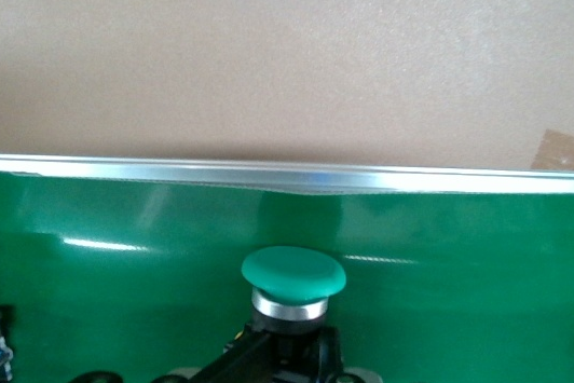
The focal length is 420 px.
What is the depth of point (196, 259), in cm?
20.1
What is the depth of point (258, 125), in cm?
22.3
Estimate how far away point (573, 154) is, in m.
0.221
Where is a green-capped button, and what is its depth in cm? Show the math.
Position in the image: (295, 274)
Endpoints: (243, 275), (344, 275)
Size in the image = 344 - 243 = 101 px
True size ≈ 4.2 cm
Depth = focal length · true size / size in the image = 420 · 4.2 / 101 = 17.5 cm
